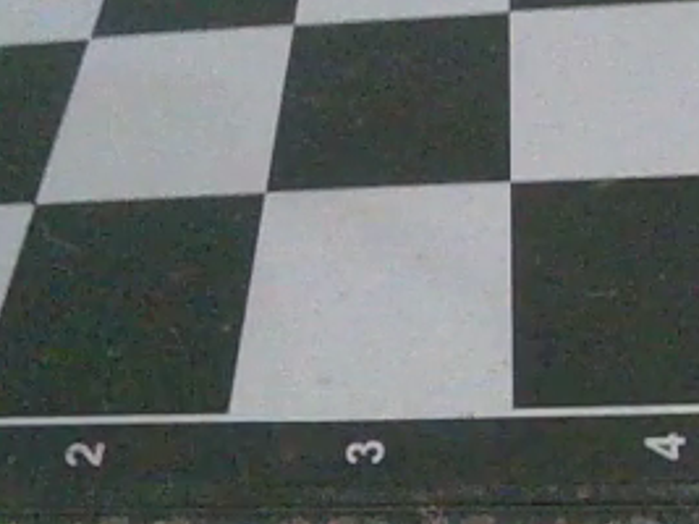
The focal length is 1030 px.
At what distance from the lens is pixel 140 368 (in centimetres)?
15.5

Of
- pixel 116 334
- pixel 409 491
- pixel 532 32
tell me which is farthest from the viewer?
pixel 532 32

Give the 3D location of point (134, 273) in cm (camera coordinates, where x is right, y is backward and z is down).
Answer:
(-3.4, -16.6, 0.2)

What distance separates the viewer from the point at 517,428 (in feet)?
0.453

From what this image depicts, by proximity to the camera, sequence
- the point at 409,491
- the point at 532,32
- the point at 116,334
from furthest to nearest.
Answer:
the point at 532,32
the point at 116,334
the point at 409,491

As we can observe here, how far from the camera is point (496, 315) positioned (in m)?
0.149

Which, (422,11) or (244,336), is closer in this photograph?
(244,336)

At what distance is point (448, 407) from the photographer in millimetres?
142

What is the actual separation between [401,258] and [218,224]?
0.032 meters

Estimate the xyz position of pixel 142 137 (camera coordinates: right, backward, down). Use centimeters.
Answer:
(-3.6, -18.3, -2.2)

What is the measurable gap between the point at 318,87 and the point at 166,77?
29 millimetres

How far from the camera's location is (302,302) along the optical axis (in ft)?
0.513

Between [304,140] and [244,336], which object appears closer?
[244,336]

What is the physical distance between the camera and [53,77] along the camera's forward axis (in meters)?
0.197

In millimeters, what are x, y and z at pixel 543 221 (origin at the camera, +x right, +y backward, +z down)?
(30, -157, -6)

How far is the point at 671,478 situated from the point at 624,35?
3.25 inches

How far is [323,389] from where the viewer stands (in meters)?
0.147

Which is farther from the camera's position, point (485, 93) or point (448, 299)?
point (485, 93)

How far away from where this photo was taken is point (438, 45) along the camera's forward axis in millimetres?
183

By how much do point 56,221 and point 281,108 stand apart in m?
0.042

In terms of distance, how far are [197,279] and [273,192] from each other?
19 mm

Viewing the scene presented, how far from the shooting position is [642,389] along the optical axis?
138 mm
